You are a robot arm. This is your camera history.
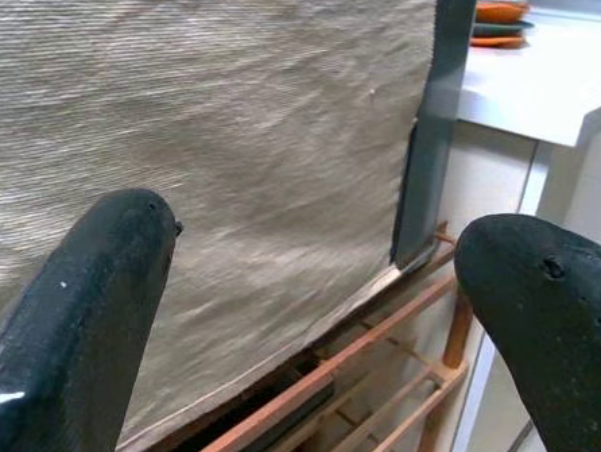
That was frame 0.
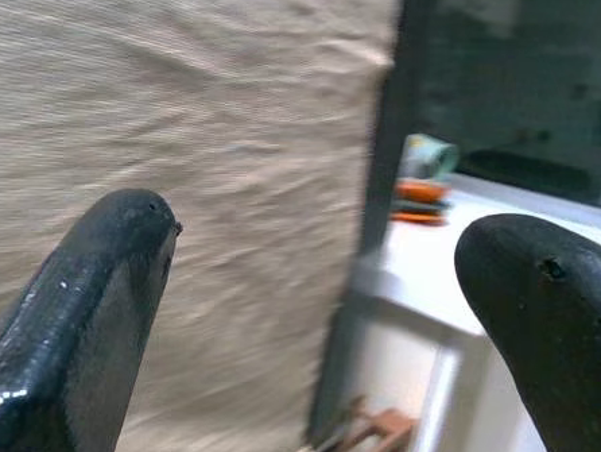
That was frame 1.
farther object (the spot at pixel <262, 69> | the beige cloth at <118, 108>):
spot at pixel <262, 69>
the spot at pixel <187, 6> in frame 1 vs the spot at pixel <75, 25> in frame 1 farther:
spot at pixel <187, 6> in frame 1
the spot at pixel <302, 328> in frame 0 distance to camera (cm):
37.2
